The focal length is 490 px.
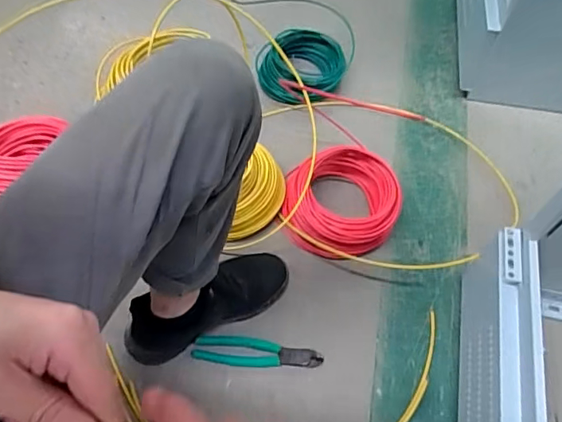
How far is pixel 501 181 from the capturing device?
918mm

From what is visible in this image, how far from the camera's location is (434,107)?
1.06 meters

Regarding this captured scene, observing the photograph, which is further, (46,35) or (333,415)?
(46,35)

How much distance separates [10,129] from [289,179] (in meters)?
0.51

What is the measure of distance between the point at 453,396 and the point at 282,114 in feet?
2.07

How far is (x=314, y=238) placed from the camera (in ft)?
2.82

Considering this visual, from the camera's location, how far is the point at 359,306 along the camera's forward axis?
2.728 feet

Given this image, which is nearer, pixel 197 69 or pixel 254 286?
pixel 197 69

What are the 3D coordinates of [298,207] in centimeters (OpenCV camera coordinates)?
(2.9, -0.6, 83.3)

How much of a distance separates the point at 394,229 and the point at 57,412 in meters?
0.74

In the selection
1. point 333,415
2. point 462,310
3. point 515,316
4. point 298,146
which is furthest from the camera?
point 298,146

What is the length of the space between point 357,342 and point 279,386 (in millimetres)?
143

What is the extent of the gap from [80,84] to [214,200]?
68.7 cm

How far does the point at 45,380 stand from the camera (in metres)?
0.26

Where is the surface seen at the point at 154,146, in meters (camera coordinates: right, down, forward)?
(-0.103, -0.053, 0.397)

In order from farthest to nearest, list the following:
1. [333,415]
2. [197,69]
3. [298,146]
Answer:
[298,146] → [333,415] → [197,69]

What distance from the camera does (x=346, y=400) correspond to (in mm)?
749

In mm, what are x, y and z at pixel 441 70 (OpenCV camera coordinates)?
(369, -323, 1123)

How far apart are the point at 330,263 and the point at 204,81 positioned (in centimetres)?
54.2

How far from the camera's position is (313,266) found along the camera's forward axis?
0.87 meters

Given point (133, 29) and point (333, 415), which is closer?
point (333, 415)

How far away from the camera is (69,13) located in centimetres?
106.1

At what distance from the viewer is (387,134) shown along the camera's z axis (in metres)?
1.03
